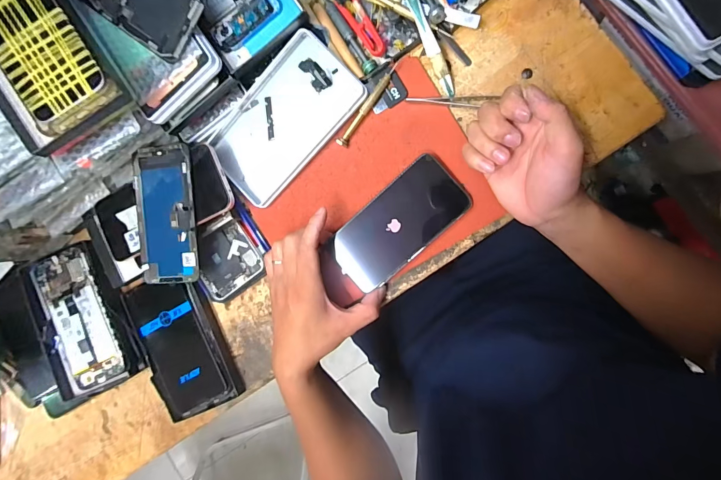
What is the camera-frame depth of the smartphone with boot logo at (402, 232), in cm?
38.7
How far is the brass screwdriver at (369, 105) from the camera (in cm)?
39.5
